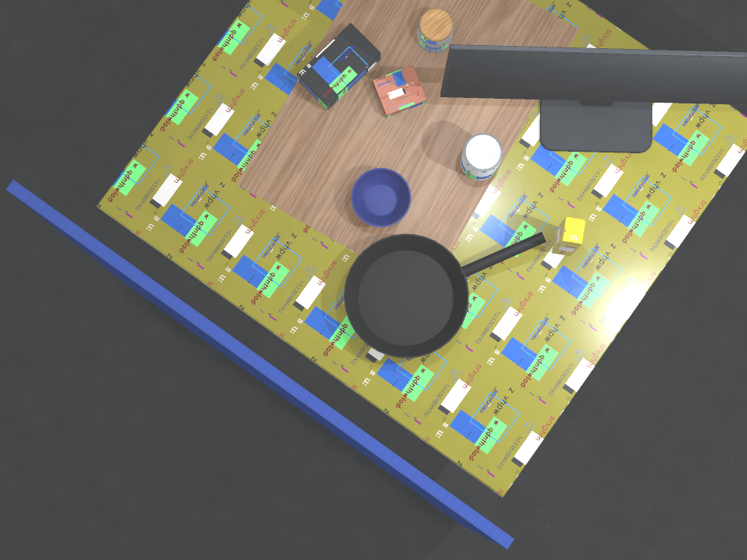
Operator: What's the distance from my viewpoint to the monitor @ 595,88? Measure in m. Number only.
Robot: 3.22
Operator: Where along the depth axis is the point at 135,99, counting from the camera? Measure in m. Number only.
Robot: 4.33
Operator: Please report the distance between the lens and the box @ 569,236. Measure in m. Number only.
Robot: 3.22
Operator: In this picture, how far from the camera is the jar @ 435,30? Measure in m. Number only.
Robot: 3.35
